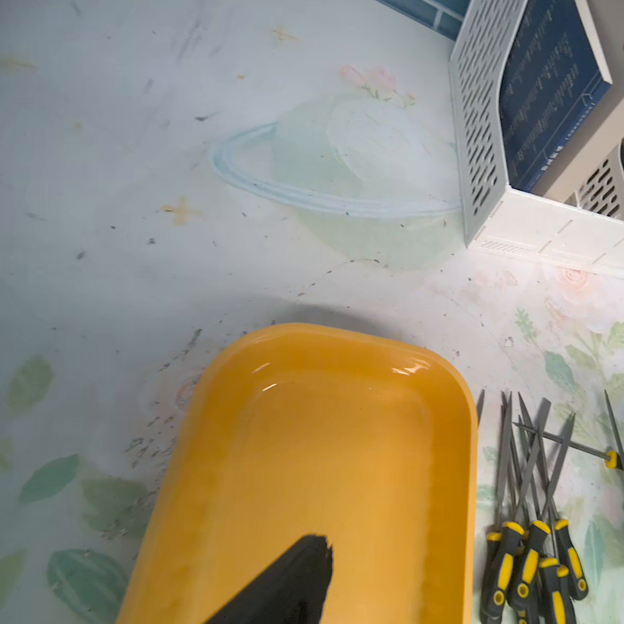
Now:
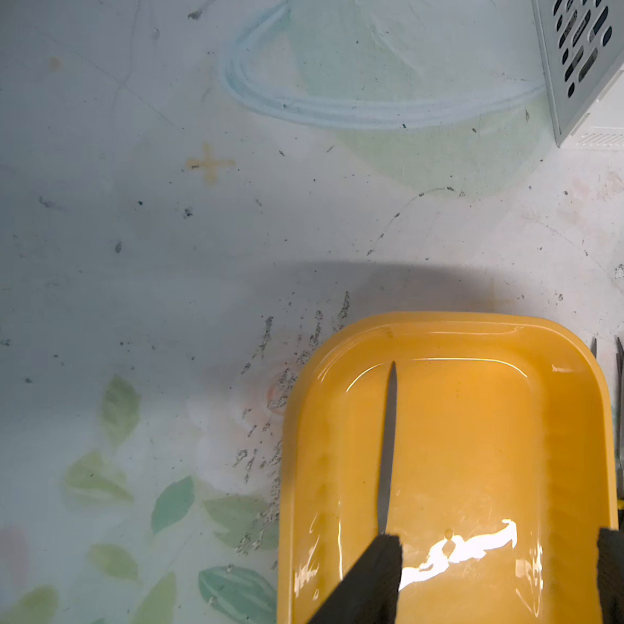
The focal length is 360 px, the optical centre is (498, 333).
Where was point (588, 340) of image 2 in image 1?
[477, 389]
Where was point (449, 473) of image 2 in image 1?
[334, 487]
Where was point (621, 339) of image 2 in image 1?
[505, 393]
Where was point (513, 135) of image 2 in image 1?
[432, 233]
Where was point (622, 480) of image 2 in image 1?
[500, 516]
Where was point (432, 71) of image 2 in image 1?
[376, 183]
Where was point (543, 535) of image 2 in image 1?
[418, 558]
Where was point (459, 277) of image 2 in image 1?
[373, 325]
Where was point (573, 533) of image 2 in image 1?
[444, 552]
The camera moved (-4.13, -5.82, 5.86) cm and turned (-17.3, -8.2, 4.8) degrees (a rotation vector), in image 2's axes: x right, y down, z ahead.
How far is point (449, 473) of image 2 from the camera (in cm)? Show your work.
Same point in image 1: (334, 487)
Lens distortion: small, but non-square pixels can throw off triangulation
Depth ≈ 23.5 cm
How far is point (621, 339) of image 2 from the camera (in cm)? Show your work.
Same point in image 1: (505, 393)
Lens distortion: small
Without the rotation = (505, 393) rotated by (17.3, 8.2, -4.8) degrees = (558, 280)
Shift in x = 558 - 621 = -63 px
Pixels from centre = 558 - 498 = 60 px
Depth = (focal length · move right - pixels from centre · move ahead) / shift = (360 · (-4.13) - 60 · 5.86) / (-63) = (-1486.8 - 351.6) / (-63) = -1838.4 / (-63) = 29.2 cm
